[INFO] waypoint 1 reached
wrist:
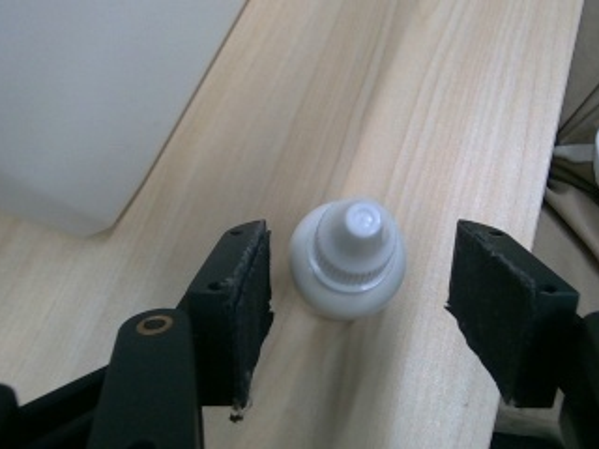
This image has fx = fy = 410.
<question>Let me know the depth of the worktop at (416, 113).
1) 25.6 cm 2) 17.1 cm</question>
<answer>2</answer>
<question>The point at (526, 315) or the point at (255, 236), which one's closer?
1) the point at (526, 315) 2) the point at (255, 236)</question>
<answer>1</answer>
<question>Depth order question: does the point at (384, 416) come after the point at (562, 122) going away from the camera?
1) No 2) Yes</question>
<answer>1</answer>
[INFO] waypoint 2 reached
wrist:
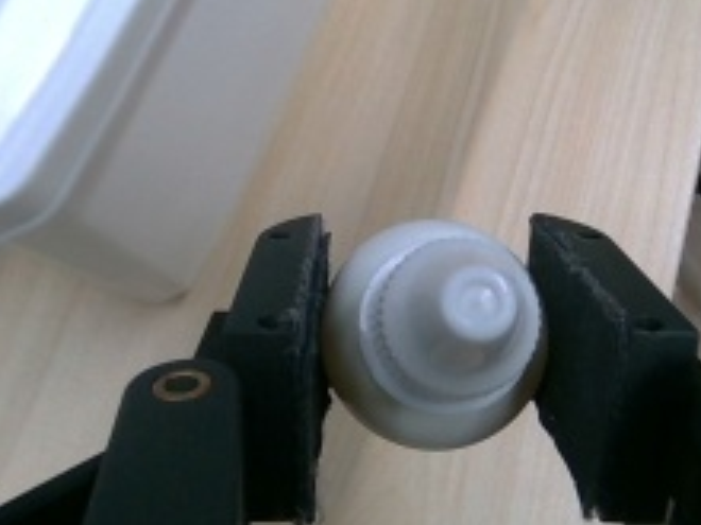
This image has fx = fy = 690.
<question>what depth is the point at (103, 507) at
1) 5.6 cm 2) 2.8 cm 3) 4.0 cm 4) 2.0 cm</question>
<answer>1</answer>
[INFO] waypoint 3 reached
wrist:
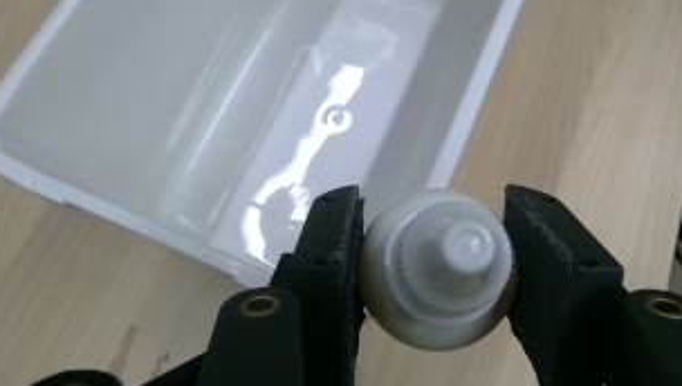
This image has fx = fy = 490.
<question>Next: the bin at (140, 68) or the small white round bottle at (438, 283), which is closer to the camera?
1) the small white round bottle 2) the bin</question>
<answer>1</answer>
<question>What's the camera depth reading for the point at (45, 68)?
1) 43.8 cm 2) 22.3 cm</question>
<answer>2</answer>
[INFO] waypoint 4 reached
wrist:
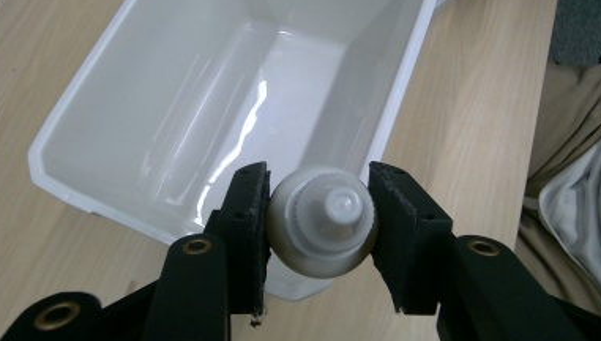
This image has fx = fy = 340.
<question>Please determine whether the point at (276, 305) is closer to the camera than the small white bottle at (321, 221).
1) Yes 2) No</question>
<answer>2</answer>
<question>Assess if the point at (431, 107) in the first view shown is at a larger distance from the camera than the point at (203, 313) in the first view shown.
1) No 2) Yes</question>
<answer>2</answer>
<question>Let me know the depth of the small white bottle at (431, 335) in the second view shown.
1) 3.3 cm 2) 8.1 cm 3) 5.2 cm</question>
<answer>2</answer>
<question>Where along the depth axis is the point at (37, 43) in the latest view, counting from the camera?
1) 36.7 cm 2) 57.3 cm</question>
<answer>1</answer>
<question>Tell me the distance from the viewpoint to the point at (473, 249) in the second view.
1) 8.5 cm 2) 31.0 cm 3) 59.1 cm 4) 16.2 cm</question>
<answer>1</answer>
